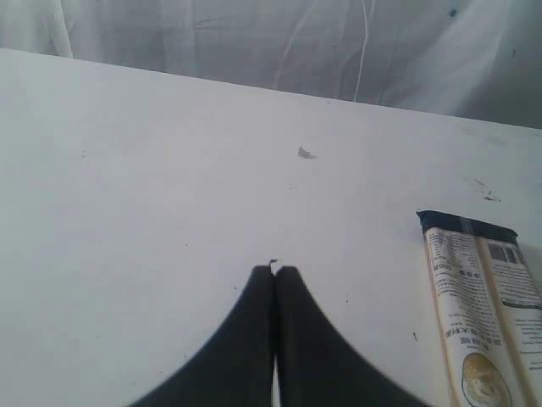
What's the camera depth reading for point <342, 45>, in millimeters? Tell me briefly. It's about 766 millimetres away.
Point <85, 355> nearer to the lens than point <422, 37>? yes
Please give distance of point <243, 231> from point <342, 45>. (Unit: millimeters) Tell me briefly. That's roughly 509 millimetres.
